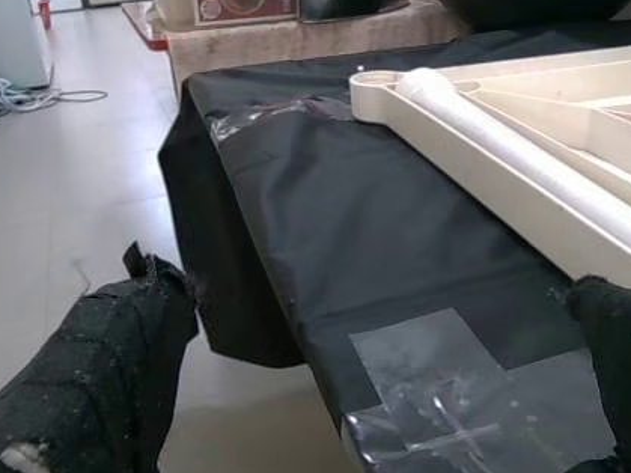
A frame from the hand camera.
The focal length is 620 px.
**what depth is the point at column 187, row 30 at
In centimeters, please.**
102.0 centimeters

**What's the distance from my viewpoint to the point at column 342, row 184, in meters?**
0.421 meters

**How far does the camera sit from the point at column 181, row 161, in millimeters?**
780 millimeters

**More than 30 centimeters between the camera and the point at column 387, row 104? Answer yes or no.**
yes

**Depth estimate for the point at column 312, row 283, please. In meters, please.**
0.317 meters

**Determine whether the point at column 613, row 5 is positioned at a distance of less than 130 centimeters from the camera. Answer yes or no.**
yes

